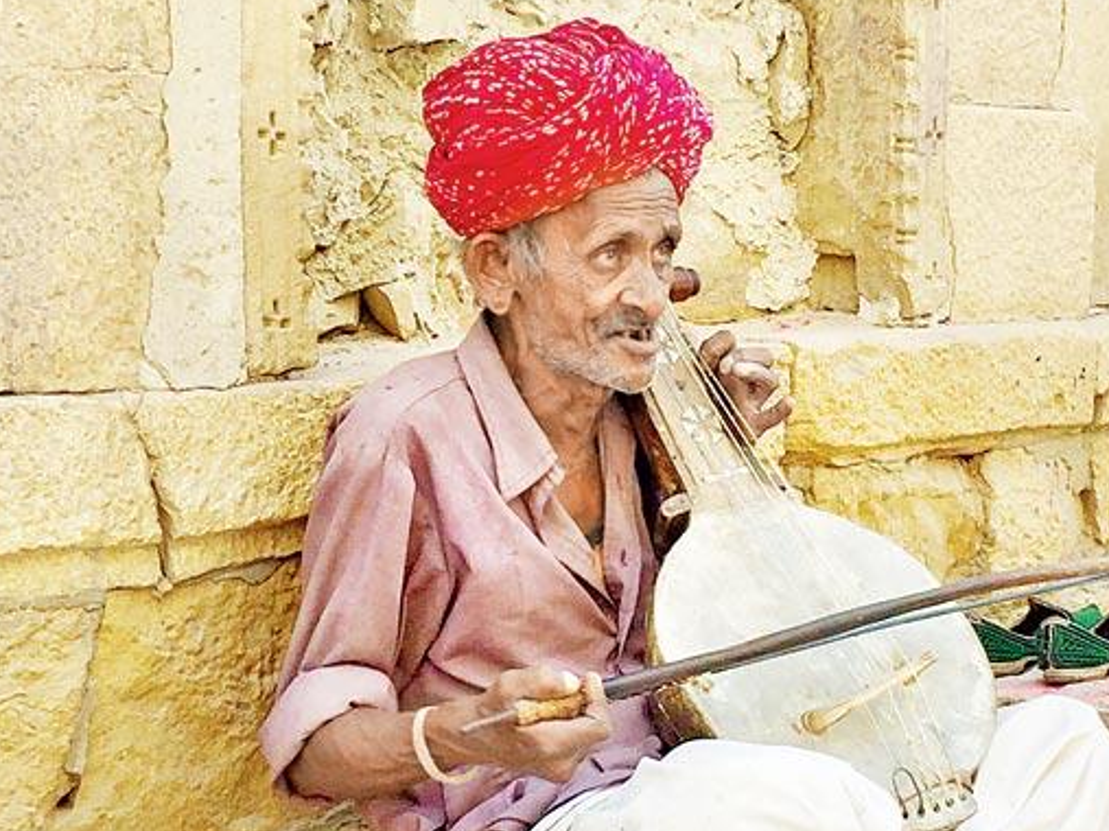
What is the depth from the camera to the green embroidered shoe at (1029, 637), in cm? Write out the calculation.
Edges: (980, 645), (1103, 613)
Actual span across the line of sight ~ 26.3 cm
Span in the image = sqrt((1103 - 980)**2 + (645 - 613)**2) = 127 px
Focal length ~ 2190 px
Depth = focal length * actual span / span in the image = 2190 * 26.3 / 127 = 453.5 cm
